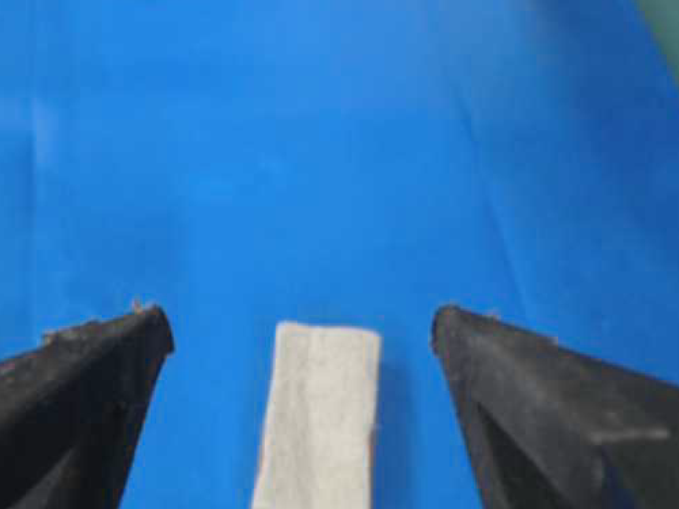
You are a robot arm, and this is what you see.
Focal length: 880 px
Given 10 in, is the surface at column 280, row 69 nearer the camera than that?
no
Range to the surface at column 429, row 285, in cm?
About 52.1 cm from the camera.
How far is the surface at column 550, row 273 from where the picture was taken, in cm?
Maybe 53.0 cm.
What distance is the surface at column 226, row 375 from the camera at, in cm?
47.7 cm or so.
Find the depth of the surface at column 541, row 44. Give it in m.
Roughly 0.659 m from the viewpoint.
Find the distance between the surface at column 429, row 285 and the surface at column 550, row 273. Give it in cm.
Around 7.3 cm.
